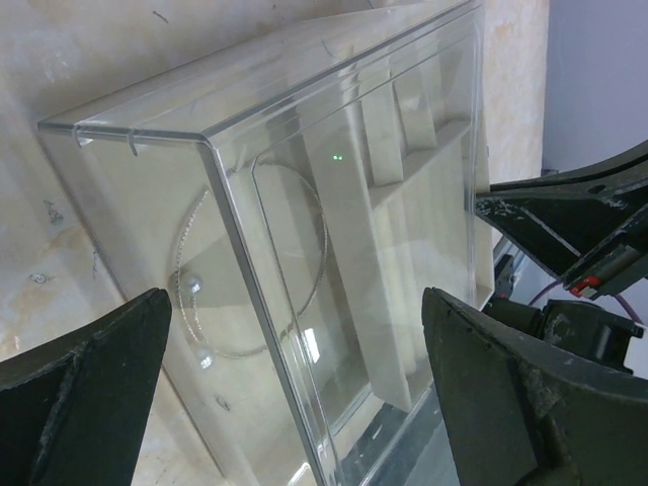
Prompt: Depth to point (184, 238), please.
Response: ~199 mm

Prompt: What distance separates point (155, 79) from the camera?
Response: ~175 mm

Prompt: between point (495, 134) and point (544, 166) which is further from camera
Response: Point (544, 166)

Prompt: Is point (466, 409) in front of point (102, 247), as seen from the camera? (Y/N)
Response: Y

Prompt: depth from camera for point (581, 136)
Response: ~674 mm

